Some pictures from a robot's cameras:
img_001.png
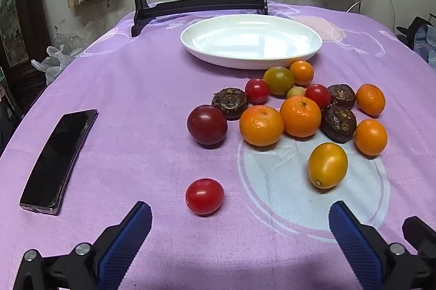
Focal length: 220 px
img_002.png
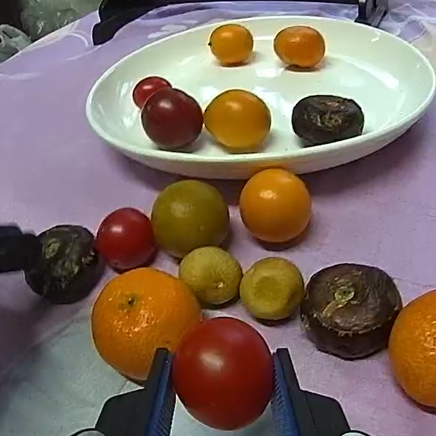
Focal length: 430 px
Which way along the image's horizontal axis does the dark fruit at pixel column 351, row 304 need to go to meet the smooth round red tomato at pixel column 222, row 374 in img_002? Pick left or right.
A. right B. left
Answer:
B
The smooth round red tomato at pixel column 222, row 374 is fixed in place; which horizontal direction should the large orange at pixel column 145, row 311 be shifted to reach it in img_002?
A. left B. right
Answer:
B
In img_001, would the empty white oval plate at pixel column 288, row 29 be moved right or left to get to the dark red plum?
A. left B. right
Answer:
A
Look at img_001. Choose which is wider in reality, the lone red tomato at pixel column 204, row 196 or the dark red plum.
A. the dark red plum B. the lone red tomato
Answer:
A
